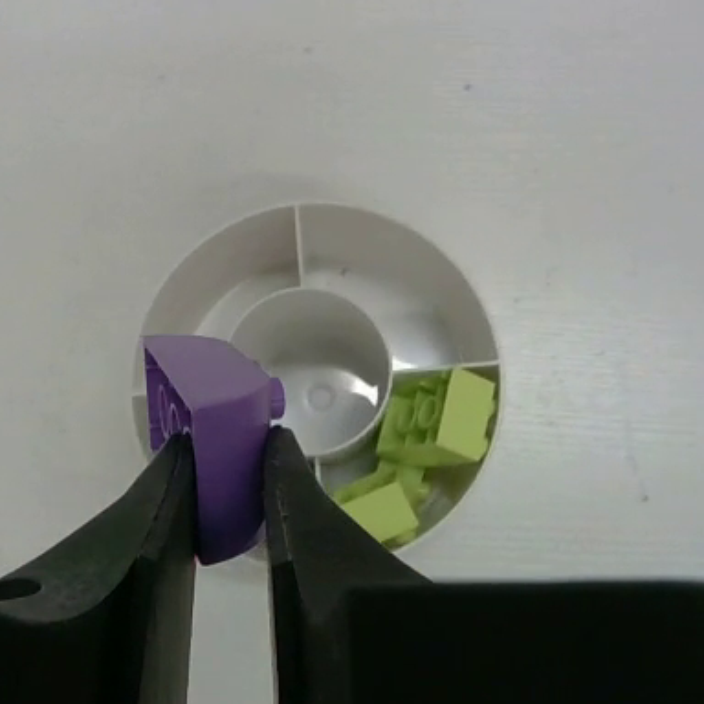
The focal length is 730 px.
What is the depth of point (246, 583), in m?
0.366
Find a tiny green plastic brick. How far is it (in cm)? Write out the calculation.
Pixel: (385, 514)
Endpoints: (370, 491), (392, 538)
Apparent span = √((392 - 370)² + (538 - 491)²) = 52 px
Actual span ≈ 2.0 cm
Distance = focal length × actual span / apparent span = 730 × 2.0 / 52 = 28.1 cm
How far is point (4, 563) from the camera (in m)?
0.385
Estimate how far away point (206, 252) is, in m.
0.304
